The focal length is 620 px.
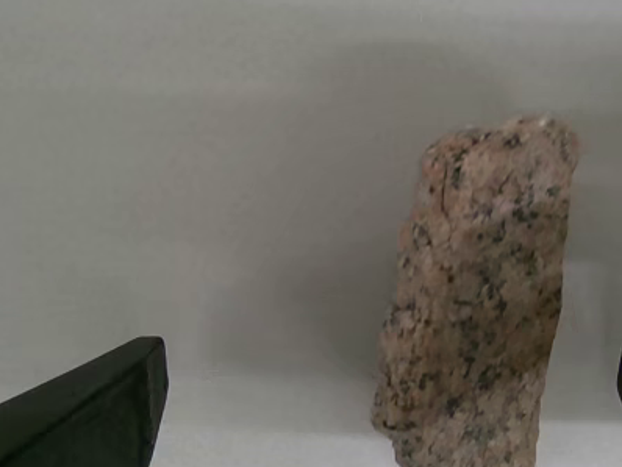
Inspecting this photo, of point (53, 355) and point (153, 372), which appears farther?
point (53, 355)

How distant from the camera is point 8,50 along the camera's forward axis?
0.129 metres

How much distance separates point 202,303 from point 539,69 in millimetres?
82

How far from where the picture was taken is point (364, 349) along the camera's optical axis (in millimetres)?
122

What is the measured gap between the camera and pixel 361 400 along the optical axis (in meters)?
0.123

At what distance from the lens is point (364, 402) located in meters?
0.123

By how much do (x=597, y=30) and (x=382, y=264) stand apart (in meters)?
0.062

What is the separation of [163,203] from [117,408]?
5.0 centimetres

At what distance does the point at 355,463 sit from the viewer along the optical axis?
0.123 metres

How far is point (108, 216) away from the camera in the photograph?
127 mm

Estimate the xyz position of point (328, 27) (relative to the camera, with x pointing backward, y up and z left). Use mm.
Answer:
(-124, 41, -4)

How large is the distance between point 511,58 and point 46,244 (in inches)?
3.98

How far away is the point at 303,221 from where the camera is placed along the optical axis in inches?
4.89

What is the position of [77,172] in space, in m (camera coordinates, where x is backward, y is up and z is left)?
(-0.128, 0.012, 0.048)

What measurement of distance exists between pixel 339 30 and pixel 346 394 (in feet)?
0.239

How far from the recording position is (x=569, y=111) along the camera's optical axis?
12.0 centimetres

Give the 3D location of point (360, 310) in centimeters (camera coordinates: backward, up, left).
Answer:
(-12.3, -1.5, -1.0)

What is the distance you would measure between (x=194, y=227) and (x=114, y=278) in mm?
20

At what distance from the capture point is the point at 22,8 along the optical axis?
0.422 ft
